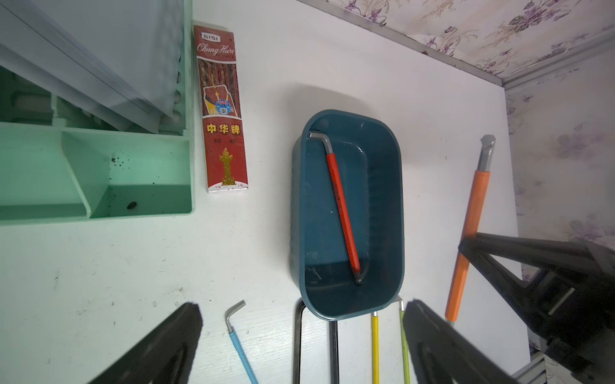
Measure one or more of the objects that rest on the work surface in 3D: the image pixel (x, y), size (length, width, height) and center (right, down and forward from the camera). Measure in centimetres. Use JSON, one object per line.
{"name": "dark blue plastic bin", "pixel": [367, 152], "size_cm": [24.9, 17.6, 6.5], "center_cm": [5.0, 2.4, 31.6]}

